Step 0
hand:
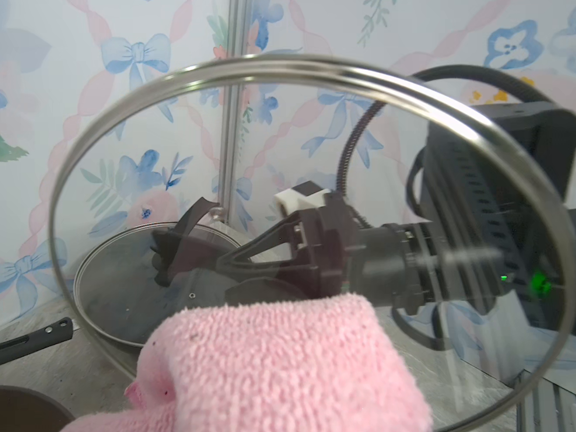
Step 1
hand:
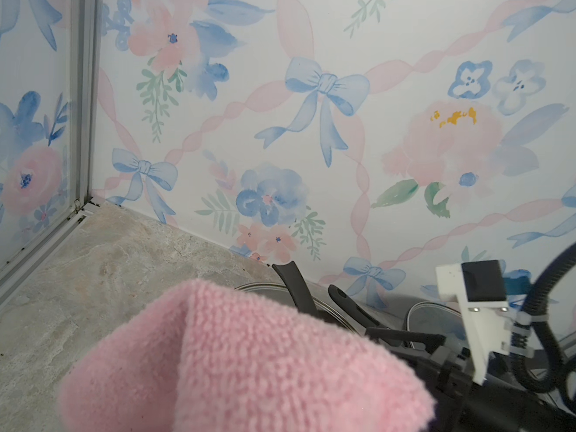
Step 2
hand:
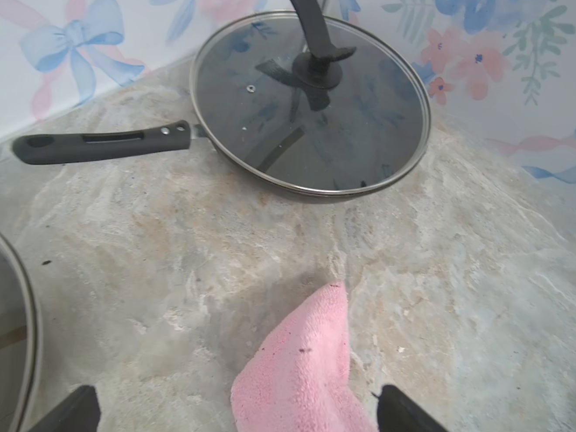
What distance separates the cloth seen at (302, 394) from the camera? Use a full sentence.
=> The photo places the cloth seen at (302, 394) at a depth of 8.5 inches.
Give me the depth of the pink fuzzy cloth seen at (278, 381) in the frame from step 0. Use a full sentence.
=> Seen from the camera, the pink fuzzy cloth seen at (278, 381) in the frame from step 0 lies at a depth of 2.2 inches.
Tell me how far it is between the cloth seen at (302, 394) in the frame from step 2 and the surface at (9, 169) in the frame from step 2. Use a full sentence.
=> Measured point to point, the cloth seen at (302, 394) in the frame from step 2 and the surface at (9, 169) in the frame from step 2 are 17.5 inches apart.
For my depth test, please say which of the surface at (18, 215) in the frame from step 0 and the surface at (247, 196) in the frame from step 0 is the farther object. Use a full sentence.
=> Given the surface at (18, 215) in the frame from step 0 and the surface at (247, 196) in the frame from step 0, the farther one from the lens is the surface at (247, 196) in the frame from step 0.
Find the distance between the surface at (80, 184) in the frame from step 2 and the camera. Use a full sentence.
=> The camera depth at the surface at (80, 184) in the frame from step 2 is 13.9 inches.
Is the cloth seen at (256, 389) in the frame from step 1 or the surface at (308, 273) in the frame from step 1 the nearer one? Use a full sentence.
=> Between the cloth seen at (256, 389) in the frame from step 1 and the surface at (308, 273) in the frame from step 1, the lens is nearest to the cloth seen at (256, 389) in the frame from step 1.
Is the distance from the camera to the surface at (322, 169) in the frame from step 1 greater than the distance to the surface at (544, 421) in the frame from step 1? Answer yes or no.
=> yes
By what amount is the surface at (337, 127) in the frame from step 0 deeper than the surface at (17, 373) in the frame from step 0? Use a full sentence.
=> How much farther the surface at (337, 127) in the frame from step 0 is than the surface at (17, 373) in the frame from step 0 from the camera: 11.7 inches.
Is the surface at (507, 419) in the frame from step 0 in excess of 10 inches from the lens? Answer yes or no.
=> yes
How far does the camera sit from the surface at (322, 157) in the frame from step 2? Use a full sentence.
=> From the lens, the surface at (322, 157) in the frame from step 2 is about 13.8 inches away.
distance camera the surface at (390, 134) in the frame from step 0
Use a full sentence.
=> In camera coordinates, the surface at (390, 134) in the frame from step 0 has a depth of 24.3 inches.
